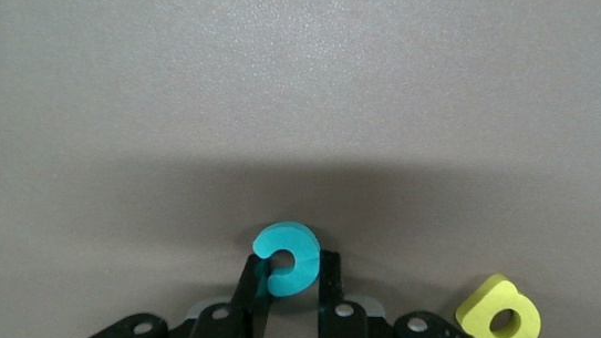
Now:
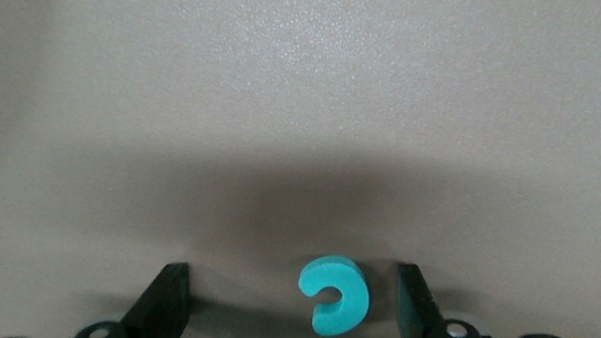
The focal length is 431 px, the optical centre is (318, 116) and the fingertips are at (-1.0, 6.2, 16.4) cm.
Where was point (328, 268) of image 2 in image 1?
[283, 232]
